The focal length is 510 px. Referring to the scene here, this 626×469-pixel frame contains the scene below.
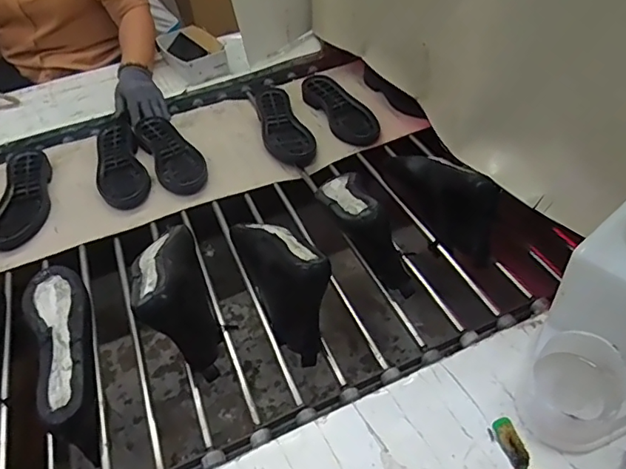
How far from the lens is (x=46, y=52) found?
128.1 cm

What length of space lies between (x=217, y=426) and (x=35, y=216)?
49.3 cm

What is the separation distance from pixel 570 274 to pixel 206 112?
841mm

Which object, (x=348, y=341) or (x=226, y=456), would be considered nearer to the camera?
(x=226, y=456)

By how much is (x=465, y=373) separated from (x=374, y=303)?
0.326m

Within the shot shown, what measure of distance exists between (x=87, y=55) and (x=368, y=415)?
1.178 metres

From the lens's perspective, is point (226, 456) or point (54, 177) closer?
point (226, 456)

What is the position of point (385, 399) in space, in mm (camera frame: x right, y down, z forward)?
(81, 185, 575)

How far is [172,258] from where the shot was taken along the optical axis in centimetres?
70.7

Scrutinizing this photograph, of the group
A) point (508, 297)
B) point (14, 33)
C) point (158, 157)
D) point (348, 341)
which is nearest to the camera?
point (508, 297)

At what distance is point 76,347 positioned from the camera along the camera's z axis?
637mm

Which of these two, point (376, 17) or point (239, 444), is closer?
point (239, 444)

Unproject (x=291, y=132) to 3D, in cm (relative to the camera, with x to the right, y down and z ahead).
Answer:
(-4.2, -20.6, 103.0)

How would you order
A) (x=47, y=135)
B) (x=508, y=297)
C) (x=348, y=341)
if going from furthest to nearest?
(x=47, y=135) → (x=348, y=341) → (x=508, y=297)

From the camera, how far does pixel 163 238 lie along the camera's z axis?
0.760 m

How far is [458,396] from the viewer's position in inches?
22.51

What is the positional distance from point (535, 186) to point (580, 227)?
0.077 meters

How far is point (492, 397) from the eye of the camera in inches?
22.38

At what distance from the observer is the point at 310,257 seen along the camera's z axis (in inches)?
26.12

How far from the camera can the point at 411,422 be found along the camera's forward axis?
554 millimetres

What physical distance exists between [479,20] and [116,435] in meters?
0.822

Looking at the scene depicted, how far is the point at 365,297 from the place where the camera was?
914 millimetres

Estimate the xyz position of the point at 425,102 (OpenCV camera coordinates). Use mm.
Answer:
(196, -229, 889)
